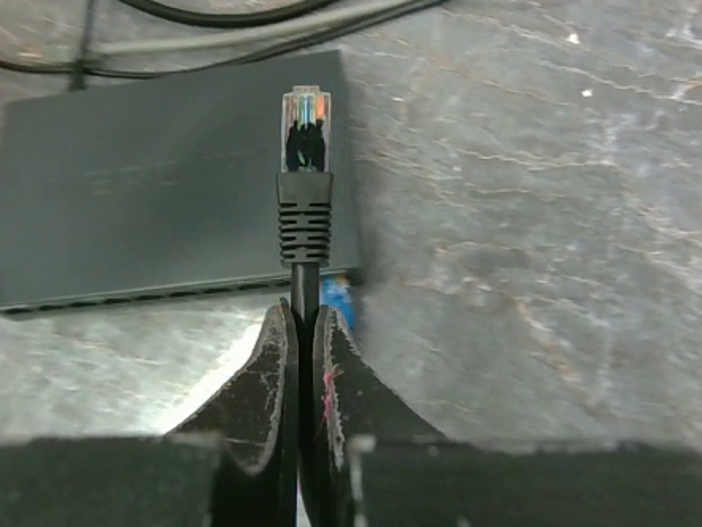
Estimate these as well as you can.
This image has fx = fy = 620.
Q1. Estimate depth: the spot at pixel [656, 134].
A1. Roughly 26.4 cm.

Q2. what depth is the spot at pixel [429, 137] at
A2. About 27.5 cm from the camera.

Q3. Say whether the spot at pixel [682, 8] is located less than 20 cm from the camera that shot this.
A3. No.

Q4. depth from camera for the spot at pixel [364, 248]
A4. Approximately 26.2 cm.

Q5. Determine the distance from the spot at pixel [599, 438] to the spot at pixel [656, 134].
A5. Around 12.8 cm, point to point.

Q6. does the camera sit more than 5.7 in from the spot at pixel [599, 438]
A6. Yes.

